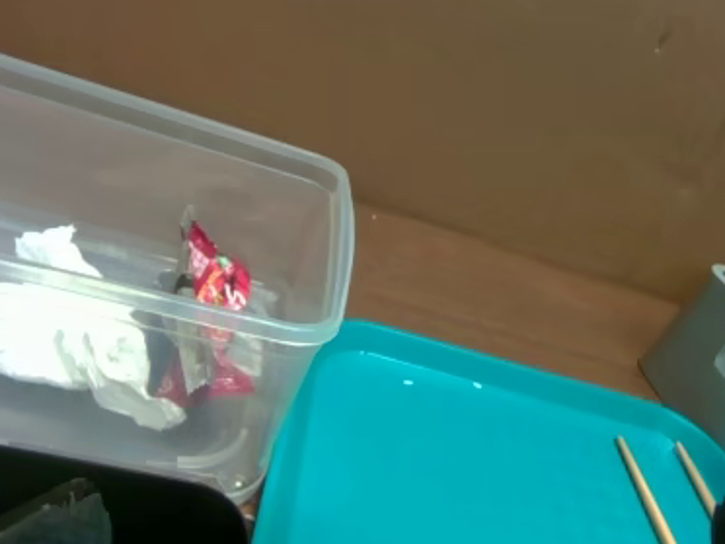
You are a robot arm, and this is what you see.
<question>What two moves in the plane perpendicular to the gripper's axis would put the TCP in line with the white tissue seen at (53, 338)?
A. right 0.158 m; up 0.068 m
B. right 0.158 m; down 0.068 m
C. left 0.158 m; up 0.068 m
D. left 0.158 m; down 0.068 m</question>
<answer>D. left 0.158 m; down 0.068 m</answer>
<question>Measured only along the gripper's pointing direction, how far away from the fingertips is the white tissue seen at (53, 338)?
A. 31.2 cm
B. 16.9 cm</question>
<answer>B. 16.9 cm</answer>
